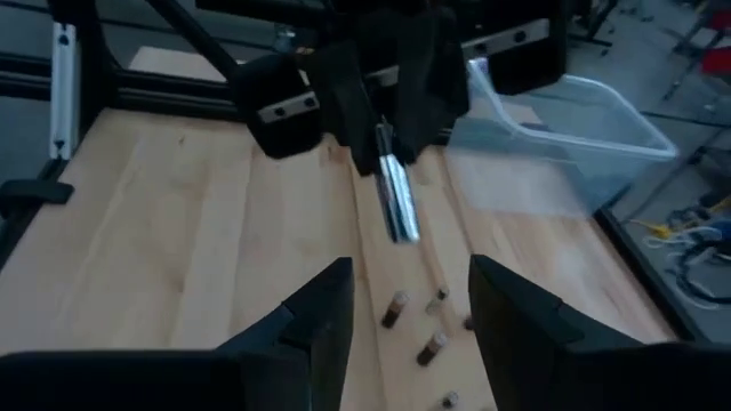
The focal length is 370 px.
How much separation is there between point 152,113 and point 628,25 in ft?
20.664

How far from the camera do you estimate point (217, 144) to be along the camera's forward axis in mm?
500

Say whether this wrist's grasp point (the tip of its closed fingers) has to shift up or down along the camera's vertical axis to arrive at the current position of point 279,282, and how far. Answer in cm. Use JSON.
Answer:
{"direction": "down", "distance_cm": 5.8}

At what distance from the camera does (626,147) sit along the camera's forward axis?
0.449m

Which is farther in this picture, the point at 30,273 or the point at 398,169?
the point at 30,273

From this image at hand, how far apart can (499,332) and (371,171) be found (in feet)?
0.299

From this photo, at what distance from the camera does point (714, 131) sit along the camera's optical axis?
317.7 cm

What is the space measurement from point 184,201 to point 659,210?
8.683 feet

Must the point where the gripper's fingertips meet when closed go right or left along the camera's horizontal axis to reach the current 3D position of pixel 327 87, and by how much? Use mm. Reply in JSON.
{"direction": "left", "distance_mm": 32}

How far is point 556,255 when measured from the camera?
0.507 m

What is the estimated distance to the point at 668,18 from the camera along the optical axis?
427.2 centimetres

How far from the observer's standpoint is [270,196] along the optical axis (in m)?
0.457

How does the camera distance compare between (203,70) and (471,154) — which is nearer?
(471,154)

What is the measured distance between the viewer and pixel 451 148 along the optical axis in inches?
23.37

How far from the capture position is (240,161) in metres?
0.488

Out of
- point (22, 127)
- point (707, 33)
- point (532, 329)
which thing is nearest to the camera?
point (532, 329)

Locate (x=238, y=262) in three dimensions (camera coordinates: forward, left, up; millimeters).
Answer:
(386, 135, -56)

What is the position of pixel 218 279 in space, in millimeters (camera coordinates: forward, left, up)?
(366, 148, -70)

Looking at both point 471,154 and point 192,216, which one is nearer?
point 192,216

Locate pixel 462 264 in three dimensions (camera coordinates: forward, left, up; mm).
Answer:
(455, -114, -69)

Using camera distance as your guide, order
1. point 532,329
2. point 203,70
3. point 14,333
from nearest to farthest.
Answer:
point 532,329 < point 14,333 < point 203,70

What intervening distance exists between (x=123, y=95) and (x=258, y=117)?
392 millimetres

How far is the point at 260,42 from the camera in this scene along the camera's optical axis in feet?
7.721

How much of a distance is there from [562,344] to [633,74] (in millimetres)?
4683

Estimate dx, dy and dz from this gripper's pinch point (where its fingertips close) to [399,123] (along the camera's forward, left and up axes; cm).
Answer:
(4.7, -0.2, 5.4)

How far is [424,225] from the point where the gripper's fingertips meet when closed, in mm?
382

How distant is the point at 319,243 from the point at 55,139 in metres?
0.326
